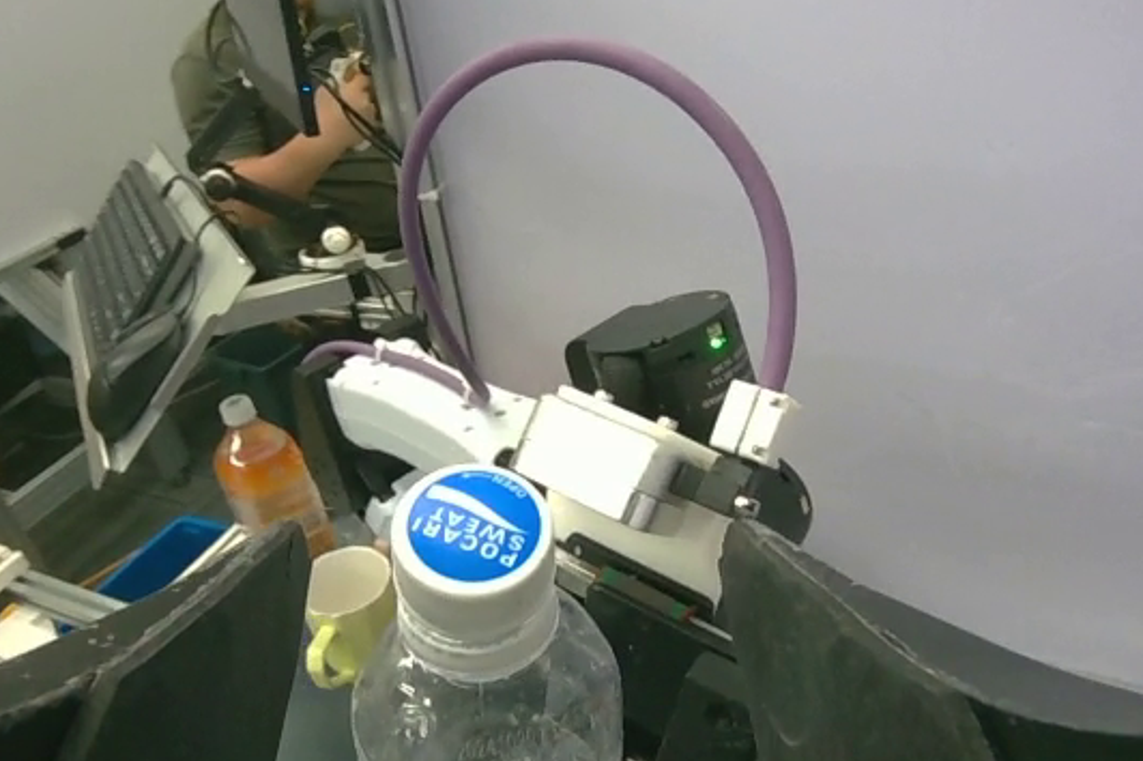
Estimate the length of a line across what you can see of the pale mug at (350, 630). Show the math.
Actual size ≈ 11.9 cm
Endpoints: (350, 547), (350, 684)
Apparent size = 684 - 547 = 137 px
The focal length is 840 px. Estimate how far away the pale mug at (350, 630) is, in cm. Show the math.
Distance = focal length * actual size / apparent size = 840 * 11.9 / 137 = 73.0 cm
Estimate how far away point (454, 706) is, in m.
0.170
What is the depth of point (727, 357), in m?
0.294
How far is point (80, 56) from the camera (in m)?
2.054
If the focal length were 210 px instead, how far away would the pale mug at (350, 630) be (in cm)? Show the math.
Distance = focal length * actual size / apparent size = 210 * 11.9 / 137 = 18.2 cm
